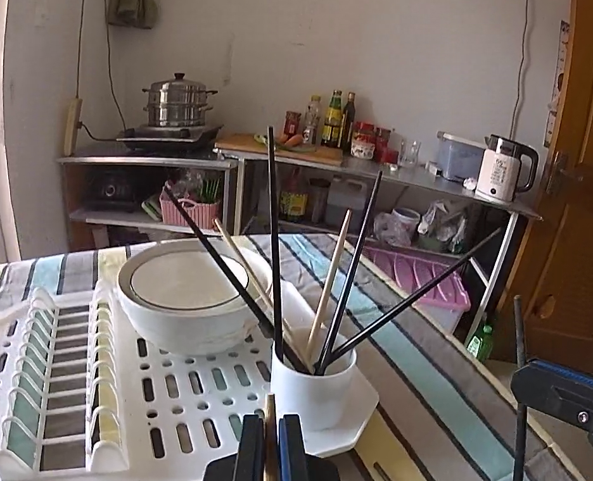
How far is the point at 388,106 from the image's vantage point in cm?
162.9

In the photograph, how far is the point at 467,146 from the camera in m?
1.432

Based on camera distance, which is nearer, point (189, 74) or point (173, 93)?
point (173, 93)

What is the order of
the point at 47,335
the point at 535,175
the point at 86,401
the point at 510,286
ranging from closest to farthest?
the point at 86,401 → the point at 47,335 → the point at 535,175 → the point at 510,286

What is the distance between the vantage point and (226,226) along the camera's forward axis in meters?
1.427

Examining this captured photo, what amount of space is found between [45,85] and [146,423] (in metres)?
1.401

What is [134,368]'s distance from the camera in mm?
340

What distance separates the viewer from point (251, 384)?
1.123ft

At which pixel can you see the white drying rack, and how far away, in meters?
(57, 452), 0.230 meters

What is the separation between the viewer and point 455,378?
1.299ft

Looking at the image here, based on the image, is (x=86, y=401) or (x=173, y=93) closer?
(x=86, y=401)

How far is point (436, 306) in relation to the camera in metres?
1.369

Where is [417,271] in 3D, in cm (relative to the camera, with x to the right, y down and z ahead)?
(50.5, 11.4, 156.9)

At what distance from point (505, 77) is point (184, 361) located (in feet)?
5.924

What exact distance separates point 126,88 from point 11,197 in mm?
820

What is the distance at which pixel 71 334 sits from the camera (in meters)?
0.370

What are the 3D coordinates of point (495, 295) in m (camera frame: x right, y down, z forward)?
(0.854, 0.197, 1.511)

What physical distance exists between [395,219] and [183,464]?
151.9 cm
